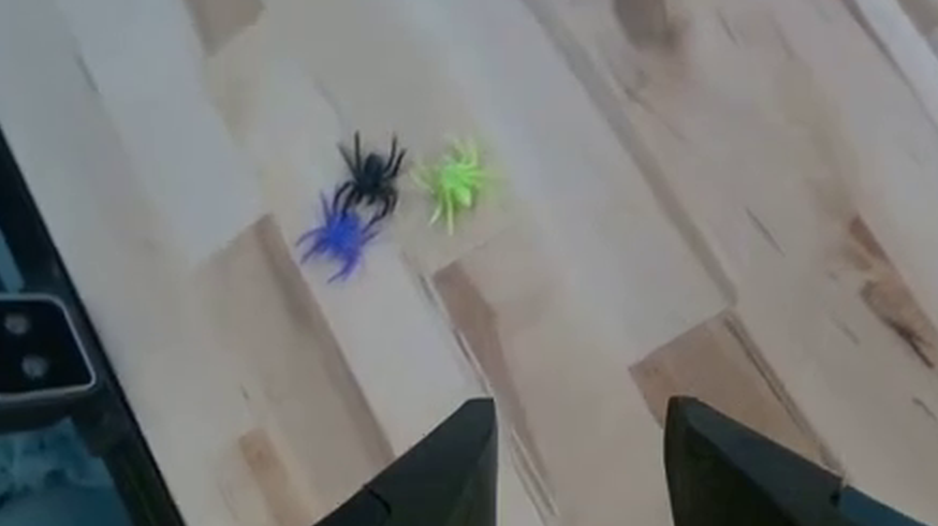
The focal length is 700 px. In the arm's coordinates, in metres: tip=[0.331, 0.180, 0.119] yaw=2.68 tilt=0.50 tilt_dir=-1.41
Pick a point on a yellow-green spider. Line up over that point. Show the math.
Yellow-green spider: pixel (458, 183)
Going straight down, the gripper lands at: (673, 378)
Offset right in the picture ≈ -0.075 m
Offset up in the picture ≈ 0.068 m
Picture right, in the arm's axes = (cos(yaw), sin(yaw)) = (cos(2.68), sin(2.68)) = (-0.895, 0.445)
Picture up, in the arm's axes = (-sin(yaw), cos(yaw)) = (-0.445, -0.895)
Move = offset right × picture right + offset up × picture up = -0.075 × (-0.895, 0.445) + 0.068 × (-0.445, -0.895) = (0.037, -0.094) m
Goal = tip + move = (0.331, 0.180) + (0.037, -0.094) = (0.368, 0.086) m
Length of the move = √(0.037² + (-0.094)²) = 0.101 m
Lined up before moving (within 0.02 m)? 0.101 ≥ 0.02, so no
